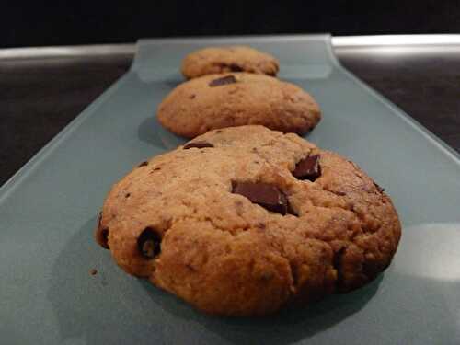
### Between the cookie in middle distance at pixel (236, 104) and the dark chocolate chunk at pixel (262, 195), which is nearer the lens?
The dark chocolate chunk

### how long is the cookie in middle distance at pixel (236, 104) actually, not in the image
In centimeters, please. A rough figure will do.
6 cm

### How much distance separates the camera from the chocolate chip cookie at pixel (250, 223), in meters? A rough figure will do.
0.19 m

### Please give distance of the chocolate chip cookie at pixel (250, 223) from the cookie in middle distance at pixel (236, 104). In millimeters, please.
100 mm

